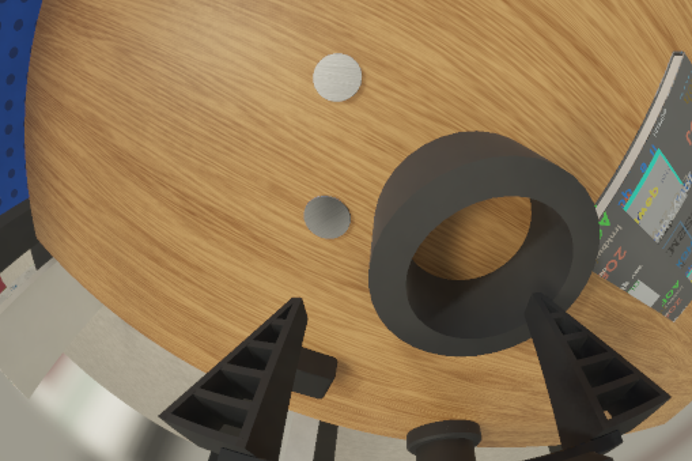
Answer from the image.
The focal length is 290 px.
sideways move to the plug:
Left by 0.07 meters.
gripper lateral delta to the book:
Right by 0.19 meters.
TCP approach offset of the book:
0.04 meters.
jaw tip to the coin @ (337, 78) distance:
0.11 meters.
